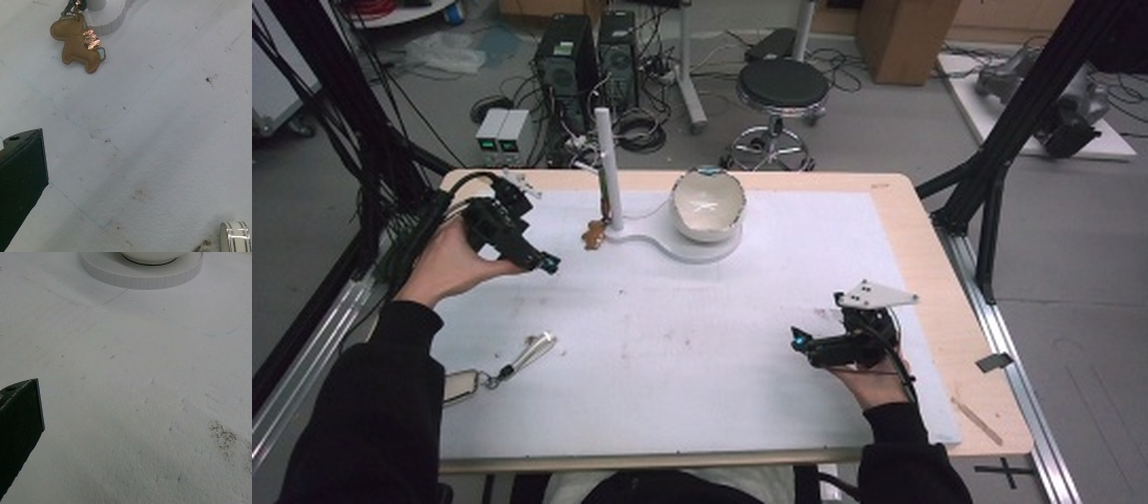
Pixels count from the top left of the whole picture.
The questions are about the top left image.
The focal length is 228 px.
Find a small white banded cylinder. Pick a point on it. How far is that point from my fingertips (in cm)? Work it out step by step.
Where the fingertips would meet: at (153, 139), depth ~ 11.2 cm
Small white banded cylinder: at (233, 237), depth ~ 17.4 cm
Ahead = object depth - fingertip depth = 17.4 - 11.2 = 6.2 cm
Right of the fingertips ~ 6.8 cm
Down from the fingertips ~ 8.0 cm
Distance = sqrt(ahead**2 + right**2 + down**2) = sqrt(6.2**2 + 6.8**2 + 8.0**2) = 12.2 cm
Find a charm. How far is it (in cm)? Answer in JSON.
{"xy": [79, 44], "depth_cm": 21.3}
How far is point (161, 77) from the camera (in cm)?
22.2
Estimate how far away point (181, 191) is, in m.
0.20
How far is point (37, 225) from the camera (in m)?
0.19
